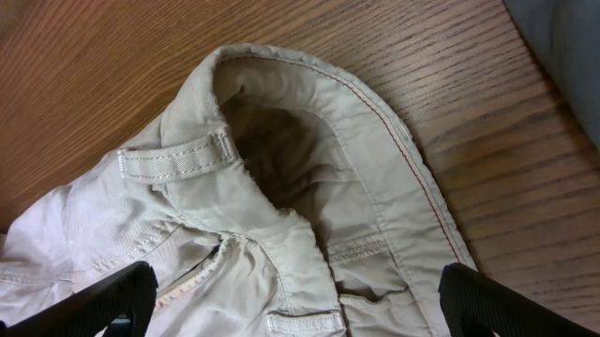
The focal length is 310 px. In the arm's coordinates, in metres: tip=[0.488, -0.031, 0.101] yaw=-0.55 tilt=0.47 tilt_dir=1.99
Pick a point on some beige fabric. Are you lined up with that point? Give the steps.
Beige fabric: pixel (328, 256)
Spot straight below the gripper: (358, 203)
Error right in the picture ≈ -0.015 m
Error up in the picture ≈ -0.033 m
Picture right, in the arm's axes = (cos(yaw), sin(yaw)) = (cos(-0.55), sin(-0.55)) = (0.853, -0.523)
Picture up, in the arm's axes = (-sin(yaw), cos(yaw)) = (0.523, 0.853)
Move = error right × picture right + error up × picture up = -0.015 × (0.853, -0.523) + (-0.033) × (0.523, 0.853) = (-0.030, -0.020) m
New position = tip + move = (0.488, -0.031) + (-0.030, -0.020) = (0.458, -0.051) m
Length of the move = √((-0.030)² + (-0.020)²) = 0.036 m
Lined up (within 0.02 m)? 0.036 ≥ 0.02, so no
